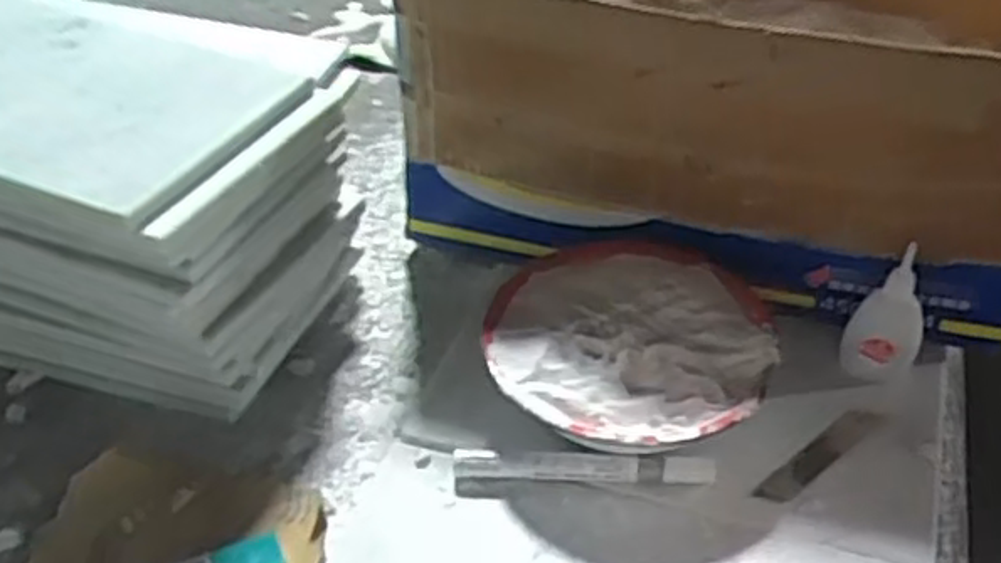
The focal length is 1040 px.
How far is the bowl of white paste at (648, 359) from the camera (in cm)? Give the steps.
Edges: (482, 346), (779, 348)
True size ≈ 17.8 cm
Size in pixels = sqrt((779 - 482)^2 + (348 - 346)^2) = 297 px
Depth = focal length * true size / size in pixels = 1040 * 17.8 / 297 = 62.3 cm
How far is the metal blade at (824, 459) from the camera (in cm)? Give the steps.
Edges: (764, 499), (873, 411)
True size ≈ 8.2 cm
Size in pixels = sqrt((873 - 764)^2 + (499 - 411)^2) = 140 px
Depth = focal length * true size / size in pixels = 1040 * 8.2 / 140 = 60.9 cm
